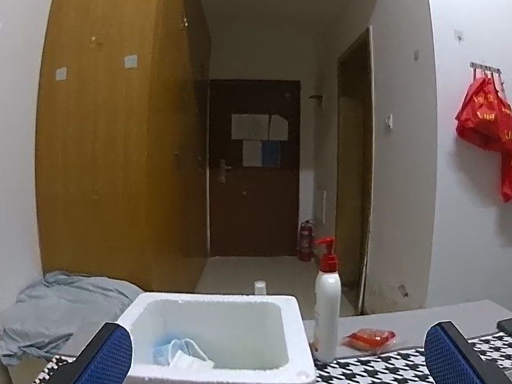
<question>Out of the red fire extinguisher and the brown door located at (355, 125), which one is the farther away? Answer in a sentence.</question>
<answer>Between the red fire extinguisher and the brown door located at (355, 125), the object deeper in the scene is the red fire extinguisher.</answer>
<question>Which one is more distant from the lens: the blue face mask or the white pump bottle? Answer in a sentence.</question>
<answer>Ranking the blue face mask and the white pump bottle by depth, the farther comes out as the white pump bottle.</answer>
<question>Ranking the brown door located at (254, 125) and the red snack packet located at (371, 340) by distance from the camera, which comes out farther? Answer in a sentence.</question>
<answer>Between the red snack packet located at (371, 340) and the brown door located at (254, 125), the one that lies farther from the camera is the brown door.</answer>
